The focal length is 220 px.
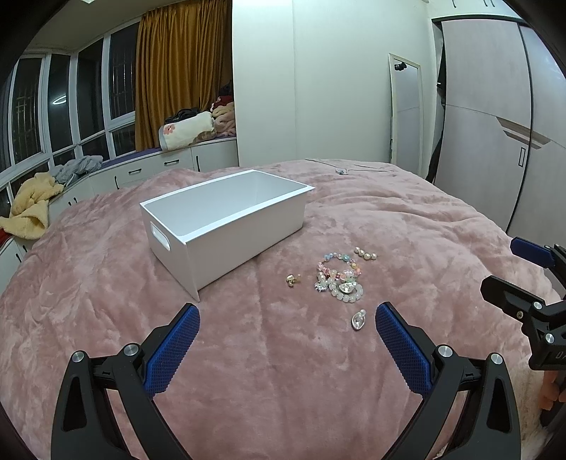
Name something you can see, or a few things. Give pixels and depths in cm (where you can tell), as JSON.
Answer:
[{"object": "short pearl string", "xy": [365, 253]}, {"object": "mirror", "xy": [405, 109]}, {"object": "silver heart pendant", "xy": [358, 320], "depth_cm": 28.2}, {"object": "small gold earring", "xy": [292, 281], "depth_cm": 34.0}, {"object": "plug", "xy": [340, 170], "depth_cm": 74.3}, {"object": "white open box", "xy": [226, 221], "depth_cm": 28.5}]

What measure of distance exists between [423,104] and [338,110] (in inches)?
36.57

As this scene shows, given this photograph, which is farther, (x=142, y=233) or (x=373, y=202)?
(x=373, y=202)

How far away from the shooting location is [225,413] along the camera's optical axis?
6.68 inches

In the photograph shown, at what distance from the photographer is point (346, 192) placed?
61.8 centimetres

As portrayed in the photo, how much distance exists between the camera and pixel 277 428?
16.2cm

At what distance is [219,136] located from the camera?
60.11 inches

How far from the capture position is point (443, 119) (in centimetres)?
140.1

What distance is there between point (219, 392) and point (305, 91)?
154.0 centimetres

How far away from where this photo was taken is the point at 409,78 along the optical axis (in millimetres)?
1227

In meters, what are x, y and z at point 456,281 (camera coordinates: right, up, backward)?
(0.321, -0.069, -0.309)

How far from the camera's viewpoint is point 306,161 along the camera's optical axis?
88.5cm

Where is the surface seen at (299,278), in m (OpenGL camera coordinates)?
(0.023, -0.055, -0.347)

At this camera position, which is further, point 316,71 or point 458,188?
point 458,188

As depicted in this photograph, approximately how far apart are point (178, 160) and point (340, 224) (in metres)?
1.55

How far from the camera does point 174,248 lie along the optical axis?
264 mm

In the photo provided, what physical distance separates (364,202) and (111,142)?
266.0 centimetres
